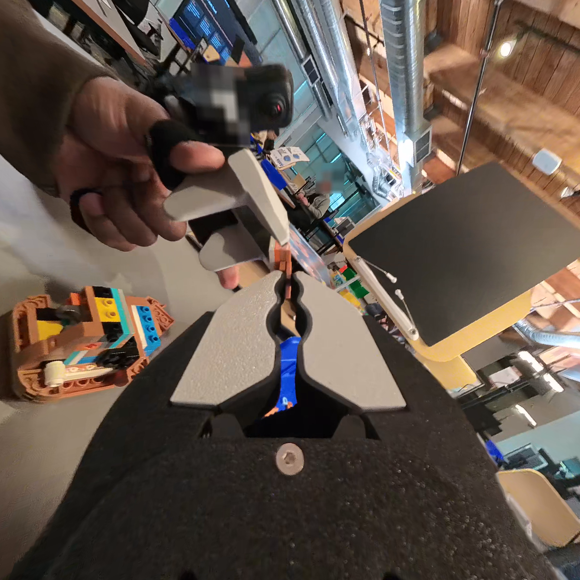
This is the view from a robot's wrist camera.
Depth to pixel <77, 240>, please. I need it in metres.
0.213m
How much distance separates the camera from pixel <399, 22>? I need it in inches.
94.5in
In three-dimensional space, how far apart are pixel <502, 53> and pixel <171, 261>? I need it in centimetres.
381.4cm
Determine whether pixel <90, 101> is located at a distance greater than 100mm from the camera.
yep
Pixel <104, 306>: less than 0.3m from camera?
yep
